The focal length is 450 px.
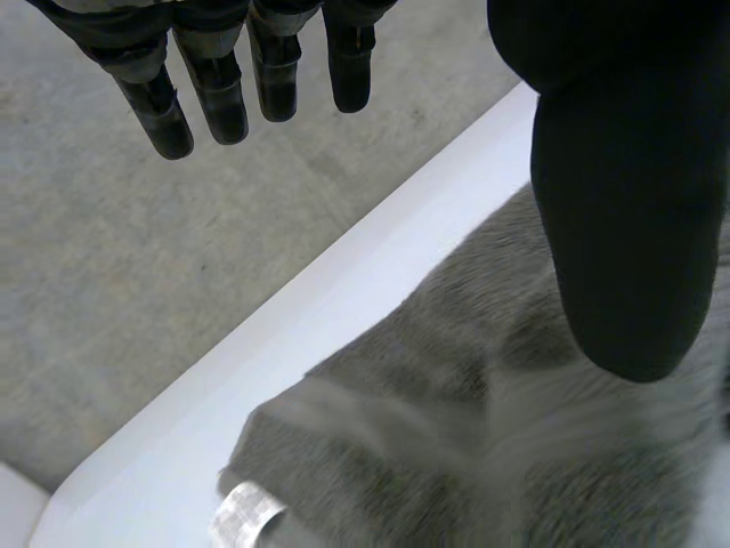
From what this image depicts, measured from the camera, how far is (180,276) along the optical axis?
0.642 meters

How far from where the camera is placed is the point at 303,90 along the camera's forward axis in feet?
2.198

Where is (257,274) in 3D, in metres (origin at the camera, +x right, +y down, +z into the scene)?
(-0.166, -0.005, 0.682)

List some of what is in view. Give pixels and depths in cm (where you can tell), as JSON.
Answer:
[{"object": "towel", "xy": [456, 433]}, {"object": "small white label", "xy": [245, 514], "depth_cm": 25.9}]

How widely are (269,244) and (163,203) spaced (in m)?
0.158

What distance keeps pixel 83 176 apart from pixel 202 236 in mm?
165

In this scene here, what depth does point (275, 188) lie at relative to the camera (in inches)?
26.59

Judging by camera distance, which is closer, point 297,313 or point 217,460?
point 217,460

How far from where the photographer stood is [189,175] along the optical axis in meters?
0.628

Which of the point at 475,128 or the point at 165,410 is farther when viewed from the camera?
the point at 475,128

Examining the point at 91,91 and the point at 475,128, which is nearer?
the point at 91,91

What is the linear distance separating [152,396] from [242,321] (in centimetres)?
16.6

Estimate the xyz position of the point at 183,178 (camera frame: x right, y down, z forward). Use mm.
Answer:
(-257, -139, 625)

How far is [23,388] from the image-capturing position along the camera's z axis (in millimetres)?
589

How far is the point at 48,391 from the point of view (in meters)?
0.599

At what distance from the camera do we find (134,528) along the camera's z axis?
1.210 ft

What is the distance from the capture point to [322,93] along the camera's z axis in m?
0.681

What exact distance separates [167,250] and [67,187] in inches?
5.61
